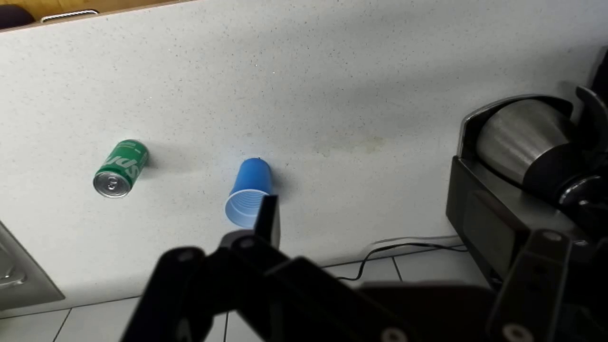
Give me the range from the camera to point [411, 212]. Give it in inches. Answer: 30 in
Which one is farther, camera-wise: point [244, 247] or point [391, 59]? Answer: point [391, 59]
What's the range from the camera to point [365, 44]? Give it in inches. Answer: 22 in
Tell me if point [256, 79] is nearer to the camera than 10 in. Return a boolean. Answer: false
